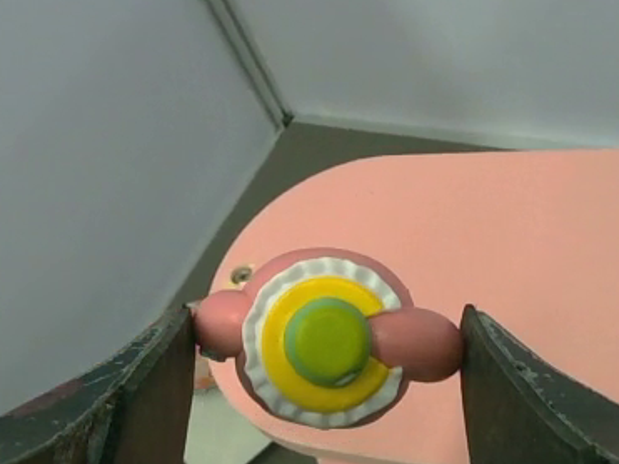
- How far back from the lens is point (334,384)?
A) 0.07 metres
B) 0.12 metres
- B
- Find the distance between point (69,192) and the camera.
A) 3.76 metres
B) 1.73 metres
C) 8.18 metres
D) 0.80 metres
- D
- I'd like the distance from the camera to point (521,266).
A) 0.61 metres
B) 0.31 metres
- B
- Estimate depth: point (40,306).
A) 0.23 metres
B) 0.13 metres
C) 0.43 metres
D) 0.79 metres
- D
- Which is at less depth: point (337,62) or point (44,316)?
A) point (44,316)
B) point (337,62)
- A
